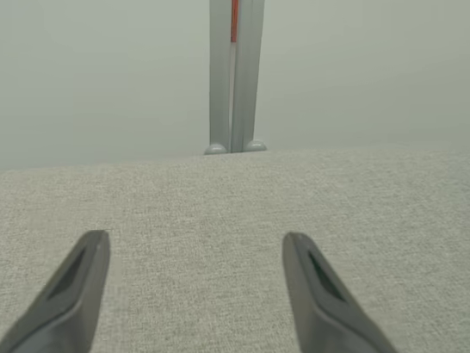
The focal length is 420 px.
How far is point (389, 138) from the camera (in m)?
0.743
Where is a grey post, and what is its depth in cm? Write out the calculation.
Pixel: (245, 40)
Edges: (209, 40), (261, 40)
Size in pixels = 261 - 209 = 52 px
Real size: about 7.8 cm
Distance = focal length * real size / size in pixels = 420 * 7.8 / 52 = 63.0 cm
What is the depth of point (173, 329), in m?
0.203
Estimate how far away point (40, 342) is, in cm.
7.3
